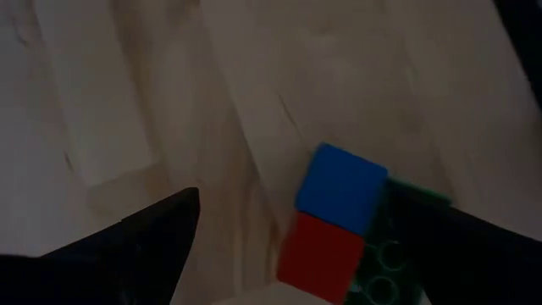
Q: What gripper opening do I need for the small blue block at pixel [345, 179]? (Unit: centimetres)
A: 3.0
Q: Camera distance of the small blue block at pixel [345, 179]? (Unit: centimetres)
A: 11.0
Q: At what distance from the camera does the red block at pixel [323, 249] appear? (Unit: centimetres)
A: 10.8
